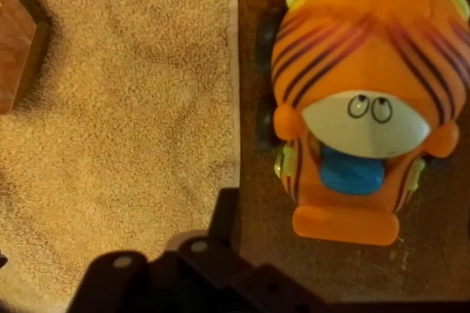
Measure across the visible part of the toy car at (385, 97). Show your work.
True size ≈ 7.1 cm
Edge pixels: (271, 85), (463, 106)
Size in pixels = √((463 − 271)² + (106 − 85)²) = 193 px
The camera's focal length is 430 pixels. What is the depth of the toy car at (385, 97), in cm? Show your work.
Distance = focal length × true size / size in pixels = 430 × 7.1 / 193 = 15.8 cm
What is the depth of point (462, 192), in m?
0.25
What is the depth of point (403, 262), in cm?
30.3
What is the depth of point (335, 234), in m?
0.19
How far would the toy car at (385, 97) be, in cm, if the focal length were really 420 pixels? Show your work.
Distance = focal length × true size / size in pixels = 420 × 7.1 / 193 = 15.5 cm
